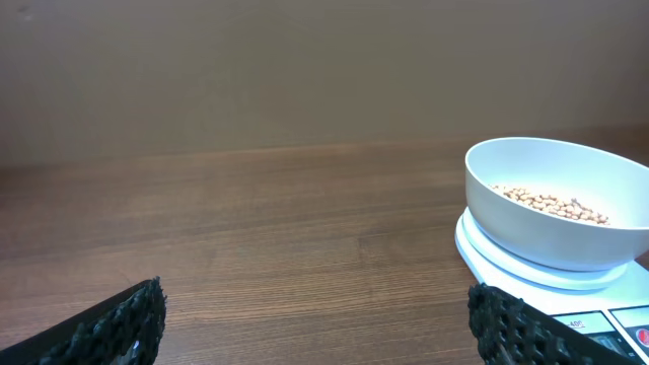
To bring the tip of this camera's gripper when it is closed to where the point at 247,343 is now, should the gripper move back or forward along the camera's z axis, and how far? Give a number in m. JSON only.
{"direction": "forward", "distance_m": 0.175}

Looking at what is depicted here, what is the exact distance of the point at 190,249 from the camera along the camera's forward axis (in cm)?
37.3

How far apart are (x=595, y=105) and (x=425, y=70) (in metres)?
0.37

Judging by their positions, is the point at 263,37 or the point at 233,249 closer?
the point at 233,249

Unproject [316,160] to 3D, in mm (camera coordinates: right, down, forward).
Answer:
(-14, -39, 566)

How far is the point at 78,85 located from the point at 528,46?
0.76 m

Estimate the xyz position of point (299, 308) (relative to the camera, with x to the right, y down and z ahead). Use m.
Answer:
(-0.023, 0.114, 0.299)

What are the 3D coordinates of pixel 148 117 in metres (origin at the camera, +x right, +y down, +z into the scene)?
(-0.303, -0.114, 0.561)

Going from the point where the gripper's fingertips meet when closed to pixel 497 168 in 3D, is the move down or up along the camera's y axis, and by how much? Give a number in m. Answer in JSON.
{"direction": "up", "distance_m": 0.050}

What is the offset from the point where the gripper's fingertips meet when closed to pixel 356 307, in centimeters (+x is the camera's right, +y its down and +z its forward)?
(2.9, 7.9, 20.3)

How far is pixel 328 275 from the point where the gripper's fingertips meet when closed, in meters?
0.25

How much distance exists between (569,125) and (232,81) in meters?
0.66

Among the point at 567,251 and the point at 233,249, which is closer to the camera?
the point at 567,251

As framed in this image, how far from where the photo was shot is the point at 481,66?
0.58 metres

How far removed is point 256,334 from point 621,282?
1.052ft

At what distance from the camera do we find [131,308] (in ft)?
0.26

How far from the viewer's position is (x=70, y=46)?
0.49 m

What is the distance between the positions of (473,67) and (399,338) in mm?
499

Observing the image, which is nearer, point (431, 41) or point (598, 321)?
point (598, 321)

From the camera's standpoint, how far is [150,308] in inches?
3.43

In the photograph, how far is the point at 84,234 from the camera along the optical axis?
400 millimetres

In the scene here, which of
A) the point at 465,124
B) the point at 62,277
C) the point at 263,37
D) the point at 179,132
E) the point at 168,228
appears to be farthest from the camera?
the point at 465,124

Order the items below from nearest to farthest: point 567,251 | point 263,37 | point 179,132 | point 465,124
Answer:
point 567,251
point 263,37
point 179,132
point 465,124

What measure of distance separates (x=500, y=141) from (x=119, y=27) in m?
0.55

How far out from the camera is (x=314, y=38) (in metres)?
0.53

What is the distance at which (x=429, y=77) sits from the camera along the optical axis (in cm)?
58.2

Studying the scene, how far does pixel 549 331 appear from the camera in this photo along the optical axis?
69mm
